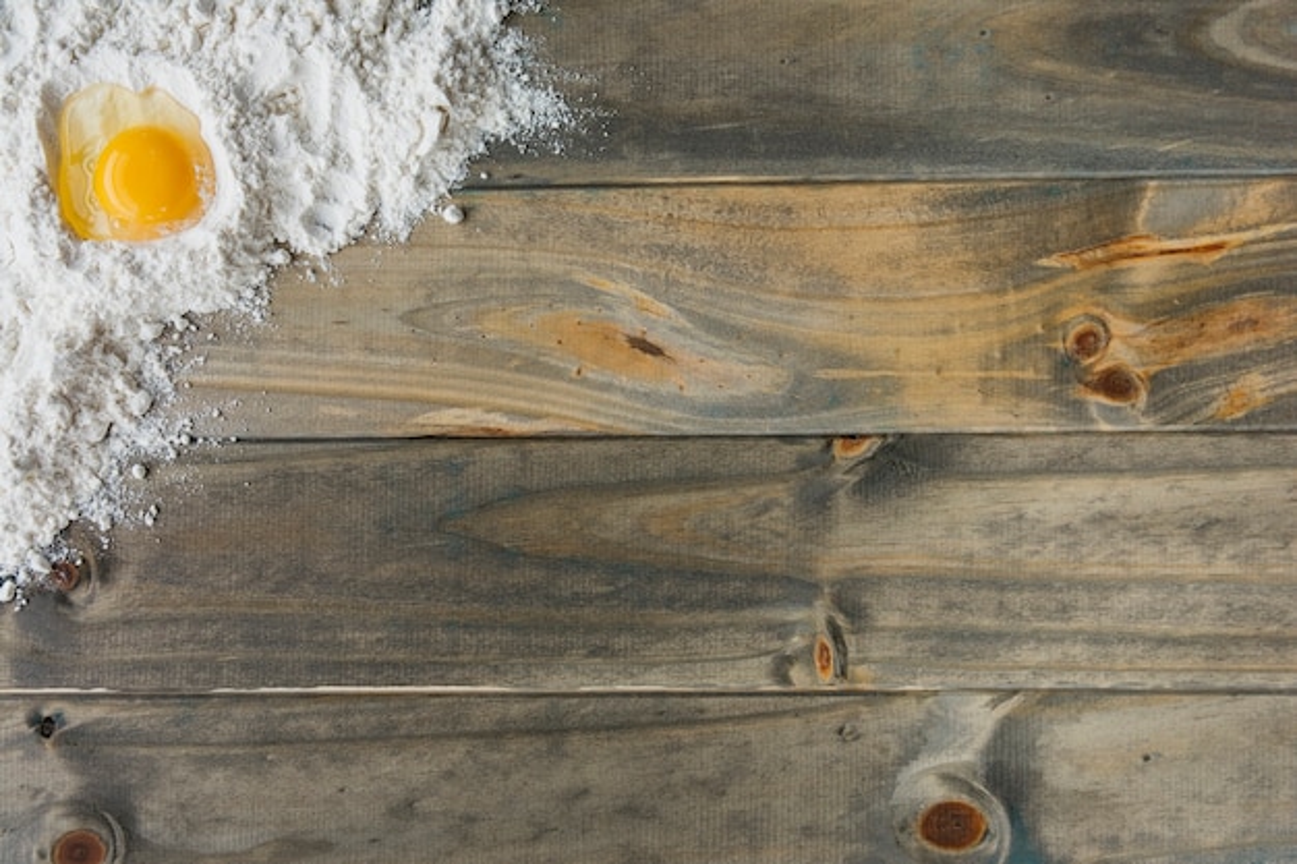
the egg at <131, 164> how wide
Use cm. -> 6.4
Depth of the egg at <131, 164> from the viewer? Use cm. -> 58.2
